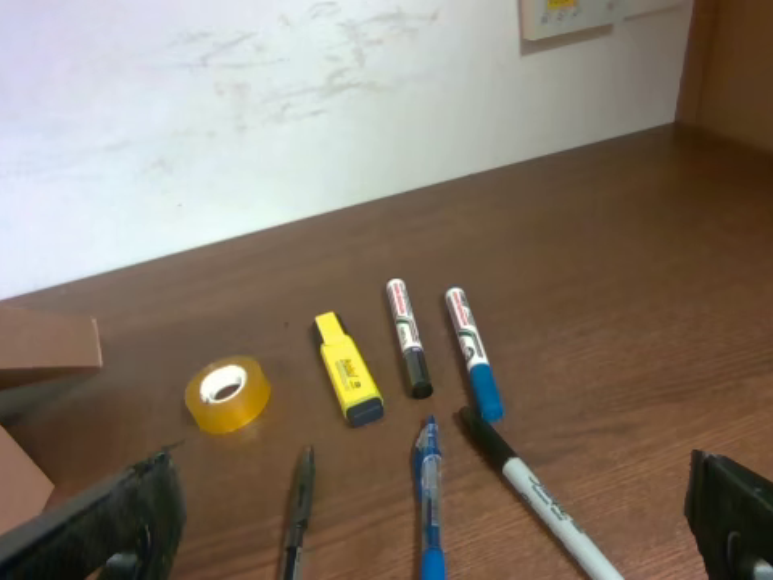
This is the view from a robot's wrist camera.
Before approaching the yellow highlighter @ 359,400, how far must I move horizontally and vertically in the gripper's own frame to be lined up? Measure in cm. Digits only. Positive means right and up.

[-5.2, -13.1]

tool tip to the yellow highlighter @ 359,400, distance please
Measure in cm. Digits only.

24.4

